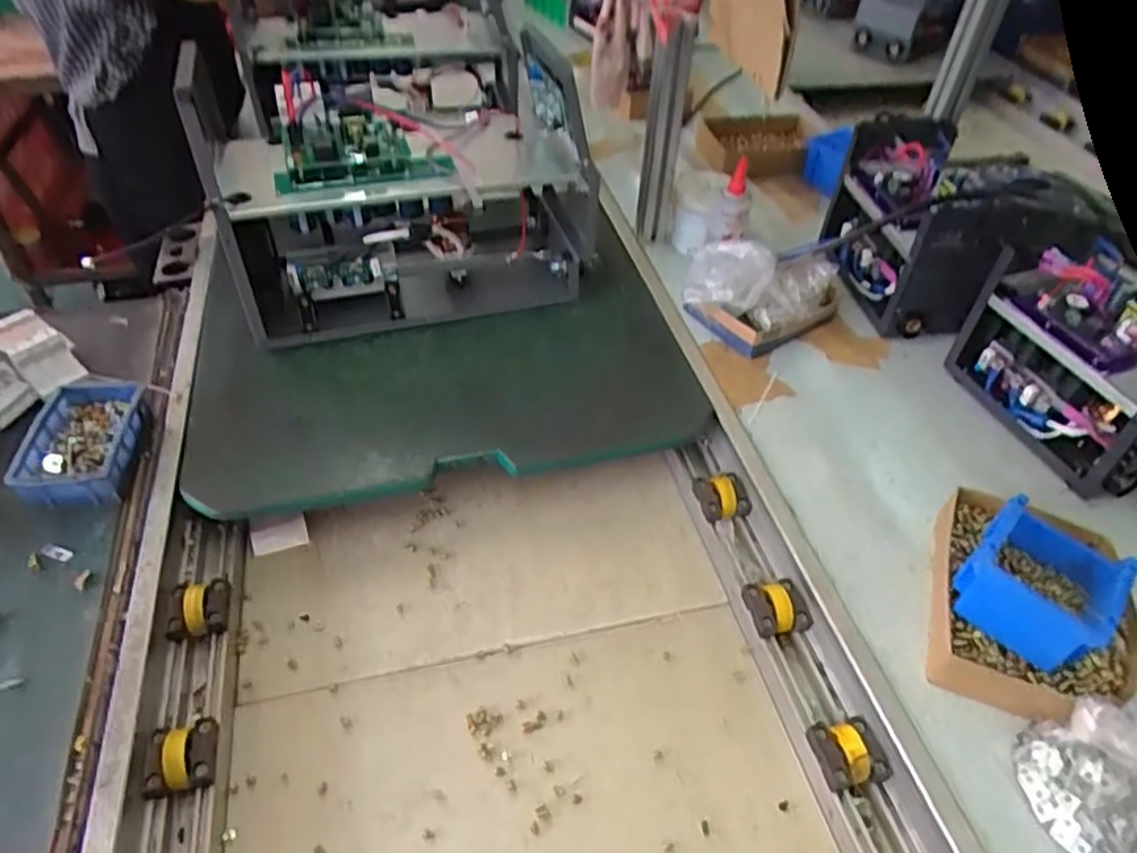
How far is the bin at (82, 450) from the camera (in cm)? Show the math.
Opposite edges: (17, 449), (138, 448)
Physical size ≈ 12.7 cm
Size in the image = sqrt((138 - 17)^2 + (449 - 448)^2) = 121 px
Focal length ≈ 740 px
Depth = focal length * physical size / size in the image = 740 * 12.7 / 121 = 77.7 cm
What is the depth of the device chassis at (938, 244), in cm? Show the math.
Opposite edges: (908, 115), (908, 337)
Physical size ≈ 30.4 cm
Size in the image = 337 - 115 = 222 px
Depth = focal length * physical size / size in the image = 740 * 30.4 / 222 = 101.3 cm
